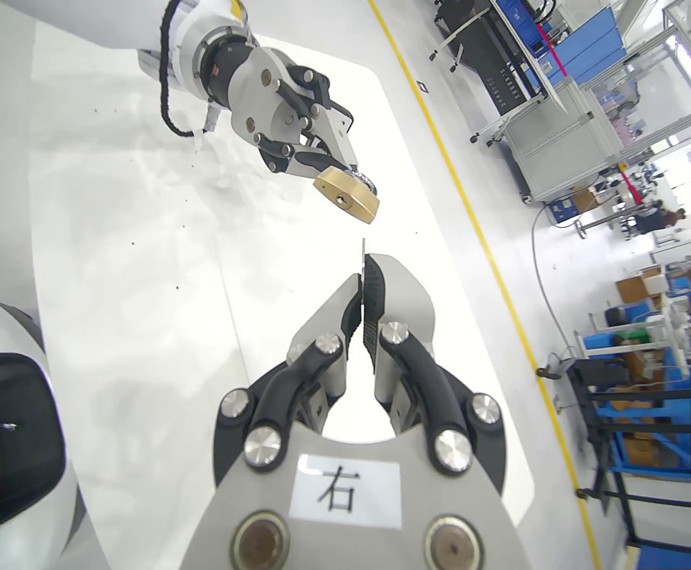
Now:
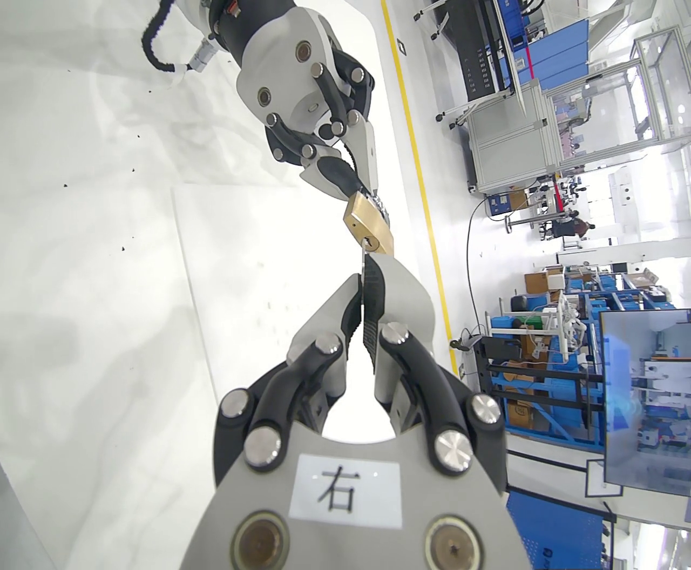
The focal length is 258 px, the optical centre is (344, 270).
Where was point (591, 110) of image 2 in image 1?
[639, 90]
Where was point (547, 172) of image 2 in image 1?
[609, 164]
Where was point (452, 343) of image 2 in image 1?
[539, 372]
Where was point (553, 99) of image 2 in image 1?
[593, 91]
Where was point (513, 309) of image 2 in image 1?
[609, 323]
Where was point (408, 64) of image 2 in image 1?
[432, 100]
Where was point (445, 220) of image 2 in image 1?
[503, 237]
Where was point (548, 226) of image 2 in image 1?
[631, 223]
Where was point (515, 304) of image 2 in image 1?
[610, 318]
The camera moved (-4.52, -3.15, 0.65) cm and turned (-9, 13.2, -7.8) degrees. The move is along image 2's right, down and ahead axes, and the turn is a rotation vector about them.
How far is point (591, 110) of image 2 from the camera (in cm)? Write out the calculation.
Match in image 1: (639, 90)
Lens distortion: too large to triangulate
Depth by eye ≈ 203.4 cm
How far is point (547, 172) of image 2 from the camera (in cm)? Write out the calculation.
Match in image 1: (609, 164)
Lens distortion: too large to triangulate
Depth by eye ≈ 217.7 cm
